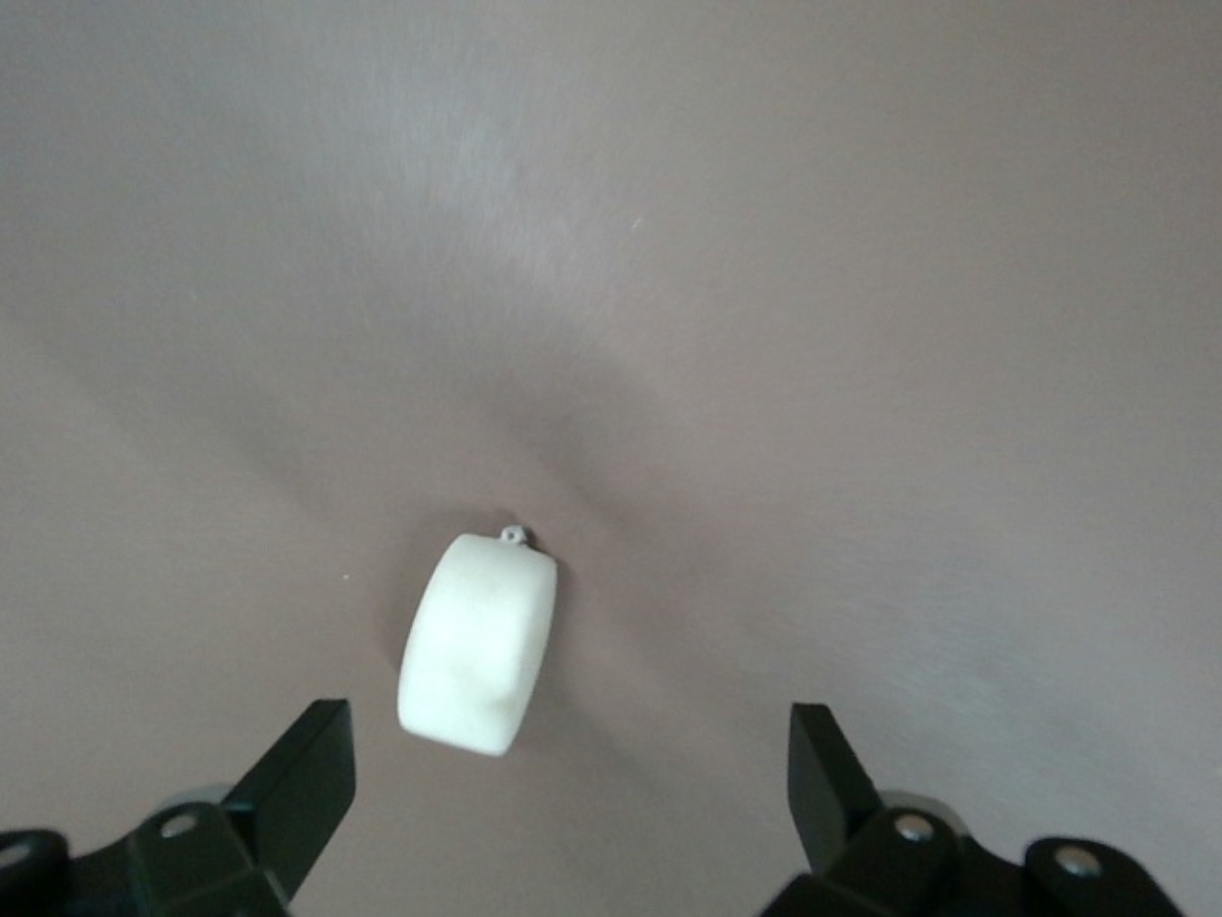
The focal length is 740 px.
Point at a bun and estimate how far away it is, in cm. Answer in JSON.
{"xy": [480, 640], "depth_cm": 20.2}
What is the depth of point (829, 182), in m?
0.22
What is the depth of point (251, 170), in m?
0.23
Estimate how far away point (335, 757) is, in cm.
14.3
